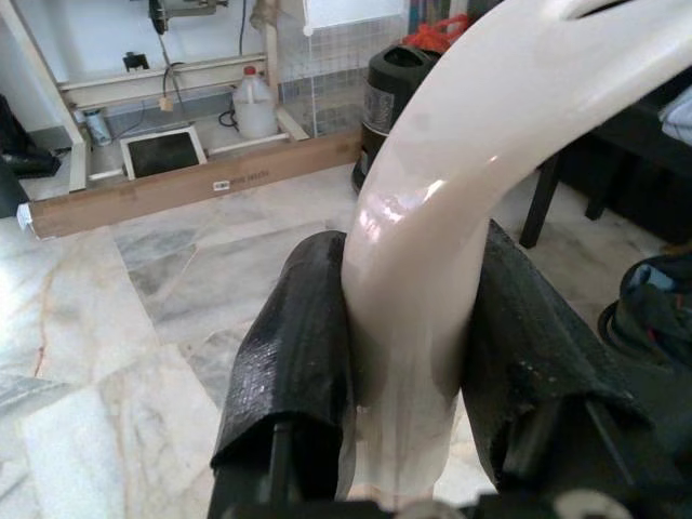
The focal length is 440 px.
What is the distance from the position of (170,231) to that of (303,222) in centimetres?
38.9

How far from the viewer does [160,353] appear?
0.963 metres

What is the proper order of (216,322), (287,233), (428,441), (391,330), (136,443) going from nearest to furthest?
(391,330), (428,441), (136,443), (216,322), (287,233)

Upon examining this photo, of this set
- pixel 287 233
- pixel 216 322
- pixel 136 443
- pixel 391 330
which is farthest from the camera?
pixel 287 233

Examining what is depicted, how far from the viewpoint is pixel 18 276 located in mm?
1159

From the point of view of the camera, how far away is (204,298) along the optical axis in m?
1.081

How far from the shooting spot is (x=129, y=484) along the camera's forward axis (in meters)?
0.765

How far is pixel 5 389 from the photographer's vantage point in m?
0.905

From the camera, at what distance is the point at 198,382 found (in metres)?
0.908

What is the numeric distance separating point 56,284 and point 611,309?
1266 mm

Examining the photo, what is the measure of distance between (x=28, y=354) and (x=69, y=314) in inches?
4.69

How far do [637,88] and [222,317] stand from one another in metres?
1.040

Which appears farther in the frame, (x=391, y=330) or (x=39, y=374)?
(x=39, y=374)

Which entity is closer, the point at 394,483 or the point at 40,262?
the point at 394,483

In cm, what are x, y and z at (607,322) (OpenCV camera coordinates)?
(44.3, 12.4, 75.9)

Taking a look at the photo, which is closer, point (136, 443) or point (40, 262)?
point (136, 443)

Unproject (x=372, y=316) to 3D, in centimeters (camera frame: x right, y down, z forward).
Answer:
(0.3, 1.0, 6.5)

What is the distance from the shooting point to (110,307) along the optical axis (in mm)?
1067

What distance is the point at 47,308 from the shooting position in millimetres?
1070

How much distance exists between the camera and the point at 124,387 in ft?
2.959

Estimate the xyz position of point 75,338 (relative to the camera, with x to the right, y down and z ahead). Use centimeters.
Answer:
(-62.5, 20.1, 99.6)

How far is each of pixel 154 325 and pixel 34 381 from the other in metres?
0.250

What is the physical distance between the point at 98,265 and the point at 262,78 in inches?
34.22
